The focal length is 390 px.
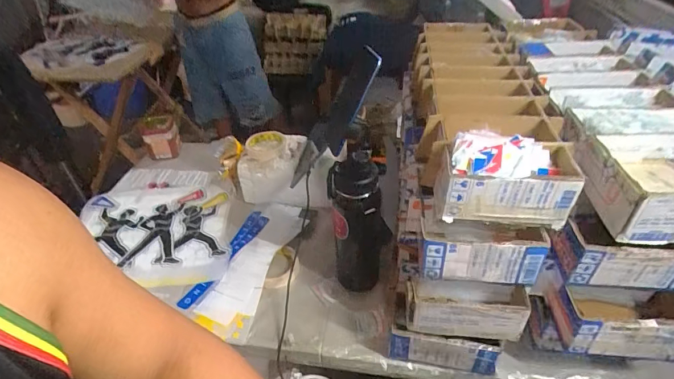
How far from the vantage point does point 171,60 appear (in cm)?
249.1

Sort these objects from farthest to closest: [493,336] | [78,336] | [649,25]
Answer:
[649,25]
[493,336]
[78,336]

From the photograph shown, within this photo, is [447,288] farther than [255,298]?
No

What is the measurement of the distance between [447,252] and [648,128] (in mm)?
325

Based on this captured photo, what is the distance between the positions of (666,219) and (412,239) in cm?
31.0

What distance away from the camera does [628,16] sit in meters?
0.816

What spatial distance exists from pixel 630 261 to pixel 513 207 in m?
0.158

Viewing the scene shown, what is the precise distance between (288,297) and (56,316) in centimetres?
49.1

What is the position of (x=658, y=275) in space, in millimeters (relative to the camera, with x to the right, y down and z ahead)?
(404, 107, 490)

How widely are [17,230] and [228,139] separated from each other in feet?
2.454

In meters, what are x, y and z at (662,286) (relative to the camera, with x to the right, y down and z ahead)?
(0.419, 0.125, 0.503)

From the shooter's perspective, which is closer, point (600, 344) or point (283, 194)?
point (600, 344)

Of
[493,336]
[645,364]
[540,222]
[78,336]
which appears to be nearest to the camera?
[78,336]

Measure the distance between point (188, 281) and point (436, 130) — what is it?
0.548 metres

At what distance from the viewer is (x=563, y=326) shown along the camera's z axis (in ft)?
1.906

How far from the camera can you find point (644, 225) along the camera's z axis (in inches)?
17.89

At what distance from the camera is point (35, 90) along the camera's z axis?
3.592 ft

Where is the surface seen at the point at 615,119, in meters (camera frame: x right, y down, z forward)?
(0.400, -0.100, 0.561)

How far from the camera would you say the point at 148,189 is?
102.5 cm

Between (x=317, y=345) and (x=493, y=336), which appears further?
(x=317, y=345)

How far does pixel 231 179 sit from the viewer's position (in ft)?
3.214

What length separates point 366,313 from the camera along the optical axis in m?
0.687

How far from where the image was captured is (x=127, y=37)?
1887 mm
